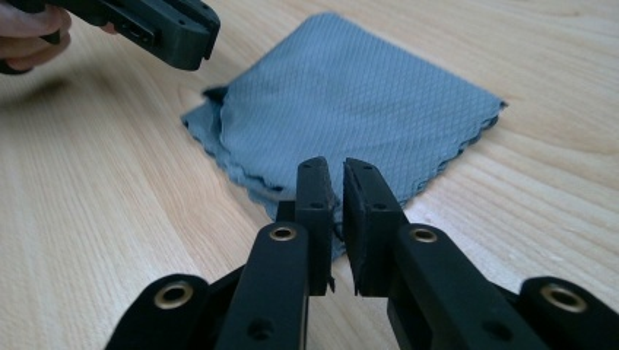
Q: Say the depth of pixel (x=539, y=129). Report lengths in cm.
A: About 15.3 cm
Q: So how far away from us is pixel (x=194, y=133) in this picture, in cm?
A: About 17.7 cm
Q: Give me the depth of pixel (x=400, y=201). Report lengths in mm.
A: About 137 mm
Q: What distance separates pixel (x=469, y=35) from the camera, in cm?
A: About 20.4 cm
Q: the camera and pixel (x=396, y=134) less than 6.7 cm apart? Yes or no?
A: No
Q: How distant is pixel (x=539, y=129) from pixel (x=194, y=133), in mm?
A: About 177 mm
